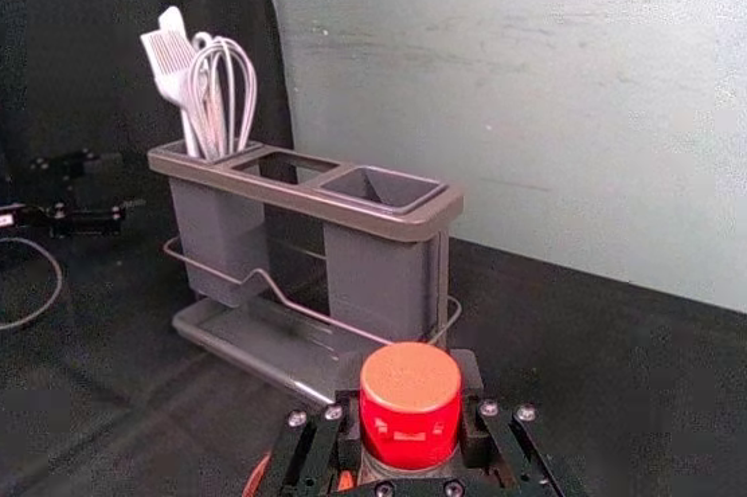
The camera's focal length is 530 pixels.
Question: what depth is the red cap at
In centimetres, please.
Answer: 12.3 cm.

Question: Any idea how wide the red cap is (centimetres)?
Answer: 2.5 cm.

